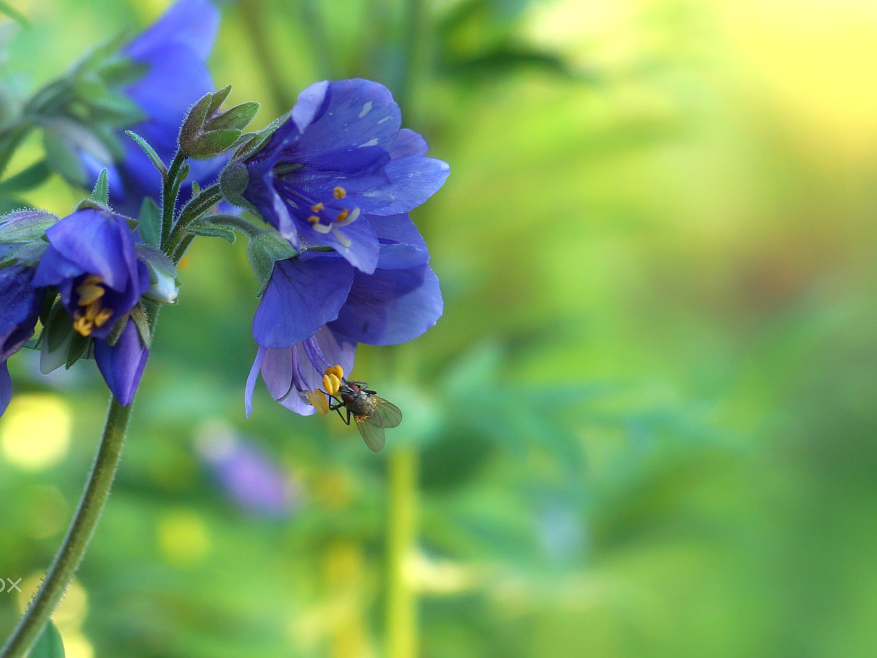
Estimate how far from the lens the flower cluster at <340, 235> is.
About 11 cm
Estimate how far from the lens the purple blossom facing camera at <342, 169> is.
About 12 cm
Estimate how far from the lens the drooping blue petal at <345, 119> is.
About 11 cm
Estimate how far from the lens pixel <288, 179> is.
About 12 cm
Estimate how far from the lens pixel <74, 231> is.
About 10 cm
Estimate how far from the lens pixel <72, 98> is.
About 15 cm
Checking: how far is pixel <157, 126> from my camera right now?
About 15 cm
